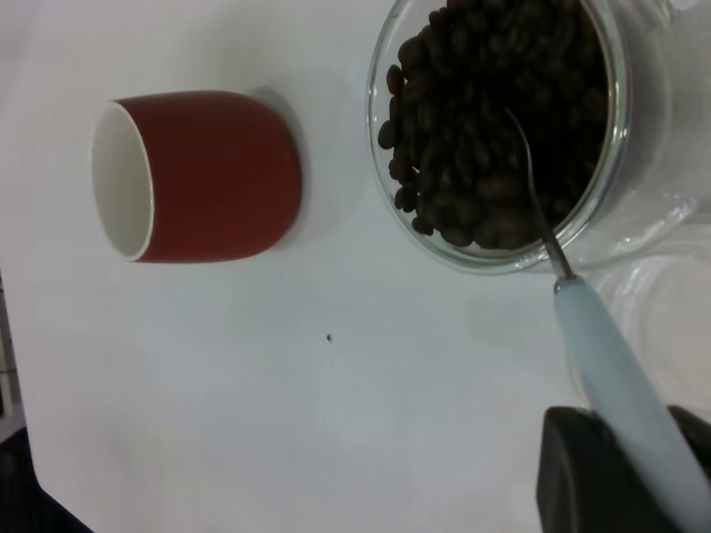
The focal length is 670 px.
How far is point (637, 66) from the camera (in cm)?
16.4
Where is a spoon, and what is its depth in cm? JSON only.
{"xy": [620, 393], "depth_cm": 11.7}
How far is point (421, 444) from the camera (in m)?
0.336
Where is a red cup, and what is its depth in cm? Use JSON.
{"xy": [196, 174], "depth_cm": 32.9}
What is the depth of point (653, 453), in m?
0.109
